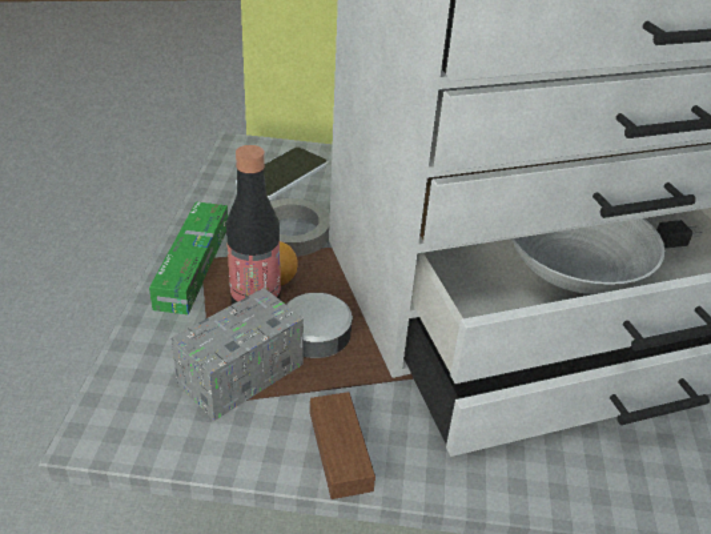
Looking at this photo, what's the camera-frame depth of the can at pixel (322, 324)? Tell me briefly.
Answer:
About 34.7 inches from the camera.
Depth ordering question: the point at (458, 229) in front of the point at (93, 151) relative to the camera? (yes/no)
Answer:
Yes
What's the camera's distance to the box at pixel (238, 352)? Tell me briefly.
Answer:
30.9 inches.
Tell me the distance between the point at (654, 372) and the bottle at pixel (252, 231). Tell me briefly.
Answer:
18.0 inches or so.
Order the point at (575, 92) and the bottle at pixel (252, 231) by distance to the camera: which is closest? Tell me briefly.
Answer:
the point at (575, 92)
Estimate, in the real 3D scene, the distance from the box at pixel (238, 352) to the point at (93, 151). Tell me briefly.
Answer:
Roughly 86.6 inches.
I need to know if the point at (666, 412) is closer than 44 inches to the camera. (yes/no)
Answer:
Yes
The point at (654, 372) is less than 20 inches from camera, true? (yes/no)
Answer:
No
